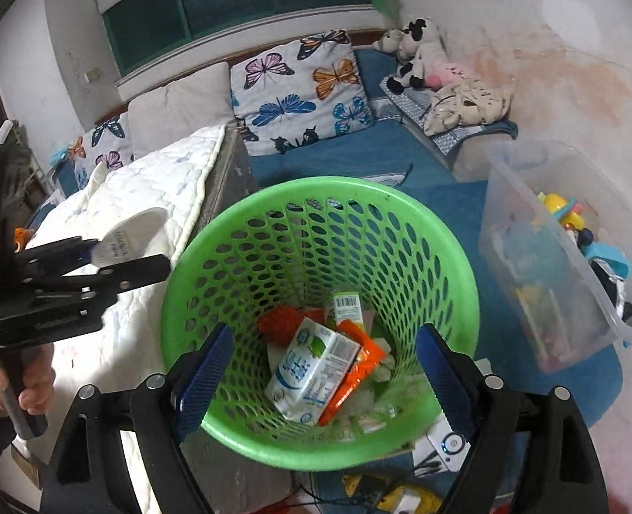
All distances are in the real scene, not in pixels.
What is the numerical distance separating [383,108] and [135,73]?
187.4 centimetres

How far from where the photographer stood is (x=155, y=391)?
6.5cm

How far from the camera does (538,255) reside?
0.33 metres

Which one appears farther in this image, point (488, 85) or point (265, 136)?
point (265, 136)

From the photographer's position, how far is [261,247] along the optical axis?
1.027ft

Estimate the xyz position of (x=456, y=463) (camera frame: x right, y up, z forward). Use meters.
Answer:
(0.215, -0.323, 0.280)

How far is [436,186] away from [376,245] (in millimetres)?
539

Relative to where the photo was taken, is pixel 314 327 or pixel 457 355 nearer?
pixel 457 355

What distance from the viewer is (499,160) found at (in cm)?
36.5

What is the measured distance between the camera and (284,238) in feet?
1.06

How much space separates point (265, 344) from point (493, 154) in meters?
0.50

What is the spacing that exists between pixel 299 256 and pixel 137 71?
7.205 ft

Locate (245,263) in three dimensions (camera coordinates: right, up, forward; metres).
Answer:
(-0.083, -0.008, 0.306)

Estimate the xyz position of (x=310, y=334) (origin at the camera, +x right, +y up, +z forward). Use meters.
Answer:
(-0.006, -0.083, 0.281)

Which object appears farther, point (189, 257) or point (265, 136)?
point (265, 136)

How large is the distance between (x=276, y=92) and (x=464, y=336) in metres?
1.11

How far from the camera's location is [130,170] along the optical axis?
50.6cm

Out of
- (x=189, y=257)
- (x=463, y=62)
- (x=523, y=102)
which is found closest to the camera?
(x=189, y=257)

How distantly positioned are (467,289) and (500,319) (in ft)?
1.17

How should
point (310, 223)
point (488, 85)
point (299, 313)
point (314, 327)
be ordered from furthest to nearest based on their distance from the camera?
point (488, 85) → point (299, 313) → point (310, 223) → point (314, 327)

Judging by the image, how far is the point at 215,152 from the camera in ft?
1.42

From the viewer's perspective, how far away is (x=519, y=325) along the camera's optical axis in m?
0.40

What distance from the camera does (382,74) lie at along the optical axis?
101.1cm
